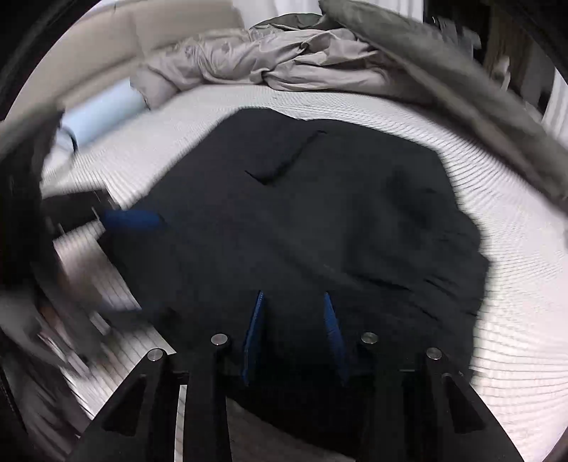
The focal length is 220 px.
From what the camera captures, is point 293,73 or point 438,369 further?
point 293,73

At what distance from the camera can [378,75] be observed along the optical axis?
0.442 metres

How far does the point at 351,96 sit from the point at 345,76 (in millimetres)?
78

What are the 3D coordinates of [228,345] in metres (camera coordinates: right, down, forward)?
(-0.023, 0.040, 0.074)

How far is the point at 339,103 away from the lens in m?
0.429

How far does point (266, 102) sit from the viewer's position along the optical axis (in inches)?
17.19

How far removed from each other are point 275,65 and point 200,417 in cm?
74.7

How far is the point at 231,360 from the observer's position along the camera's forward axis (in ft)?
0.228

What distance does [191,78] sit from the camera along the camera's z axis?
592 mm

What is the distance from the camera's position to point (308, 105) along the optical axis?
0.409 m

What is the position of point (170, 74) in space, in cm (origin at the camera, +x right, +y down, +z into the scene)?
(-45.4, -63.1, 53.9)

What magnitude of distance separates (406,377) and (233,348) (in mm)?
66

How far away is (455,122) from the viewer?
15.73 inches

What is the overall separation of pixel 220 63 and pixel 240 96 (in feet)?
0.840

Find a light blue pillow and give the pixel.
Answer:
[103,117]

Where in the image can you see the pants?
(320,220)

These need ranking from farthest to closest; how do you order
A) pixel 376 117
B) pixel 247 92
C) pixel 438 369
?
1. pixel 247 92
2. pixel 376 117
3. pixel 438 369

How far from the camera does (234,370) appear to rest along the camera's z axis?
6.5 cm

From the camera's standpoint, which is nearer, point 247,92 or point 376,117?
point 376,117
